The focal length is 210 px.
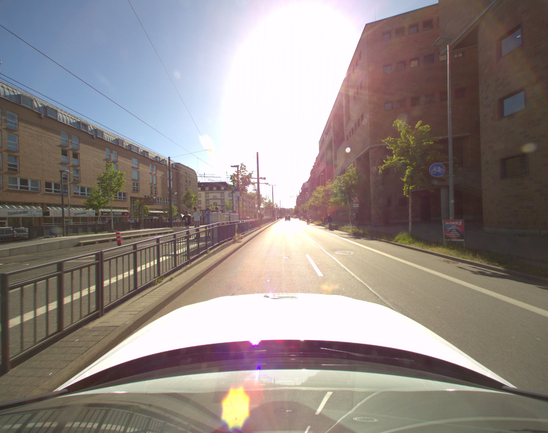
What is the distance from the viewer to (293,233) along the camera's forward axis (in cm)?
1776

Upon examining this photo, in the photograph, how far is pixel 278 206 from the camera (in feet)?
240

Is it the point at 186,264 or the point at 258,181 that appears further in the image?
the point at 258,181

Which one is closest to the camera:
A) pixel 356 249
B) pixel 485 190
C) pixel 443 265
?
pixel 443 265

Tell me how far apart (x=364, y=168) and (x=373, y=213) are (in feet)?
23.3

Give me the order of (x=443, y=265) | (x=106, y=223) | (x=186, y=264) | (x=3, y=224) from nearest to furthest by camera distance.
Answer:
1. (x=186, y=264)
2. (x=443, y=265)
3. (x=3, y=224)
4. (x=106, y=223)

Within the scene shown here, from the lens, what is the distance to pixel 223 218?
969cm

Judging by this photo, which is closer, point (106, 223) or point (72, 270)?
point (72, 270)

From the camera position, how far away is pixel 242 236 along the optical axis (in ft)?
43.0

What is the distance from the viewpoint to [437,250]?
8.30 m

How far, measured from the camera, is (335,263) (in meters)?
6.73

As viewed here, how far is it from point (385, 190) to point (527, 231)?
52.3 ft

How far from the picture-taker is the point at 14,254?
30.9 feet

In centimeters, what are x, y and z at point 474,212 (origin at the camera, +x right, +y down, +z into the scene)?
(1827, -26, 1906)

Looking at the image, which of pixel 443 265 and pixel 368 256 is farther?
pixel 368 256

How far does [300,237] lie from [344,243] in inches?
162

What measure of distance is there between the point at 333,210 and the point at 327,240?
29492 mm

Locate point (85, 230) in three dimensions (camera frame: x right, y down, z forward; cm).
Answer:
(-1514, 115, 1615)

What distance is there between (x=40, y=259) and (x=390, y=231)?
20536 millimetres

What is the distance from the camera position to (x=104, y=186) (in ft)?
130

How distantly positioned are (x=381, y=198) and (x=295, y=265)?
18564 mm

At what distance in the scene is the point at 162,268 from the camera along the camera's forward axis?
547 cm

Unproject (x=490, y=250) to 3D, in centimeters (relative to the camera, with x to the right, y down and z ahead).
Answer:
(821, 134, 790)
